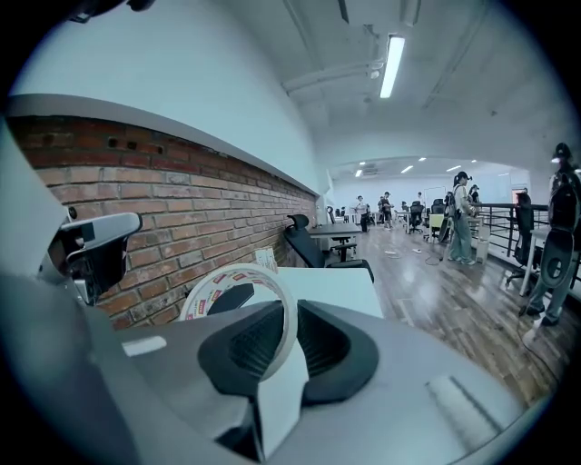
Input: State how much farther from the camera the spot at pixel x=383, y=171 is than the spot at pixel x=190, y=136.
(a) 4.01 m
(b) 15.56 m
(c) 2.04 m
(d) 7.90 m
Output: (a) 4.01 m
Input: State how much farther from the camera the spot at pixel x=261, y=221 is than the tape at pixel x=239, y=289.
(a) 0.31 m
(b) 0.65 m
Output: (b) 0.65 m
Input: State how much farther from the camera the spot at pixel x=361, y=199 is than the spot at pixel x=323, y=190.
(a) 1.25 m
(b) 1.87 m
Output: (b) 1.87 m
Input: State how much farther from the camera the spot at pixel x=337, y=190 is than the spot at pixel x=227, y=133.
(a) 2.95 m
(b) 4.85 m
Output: (b) 4.85 m
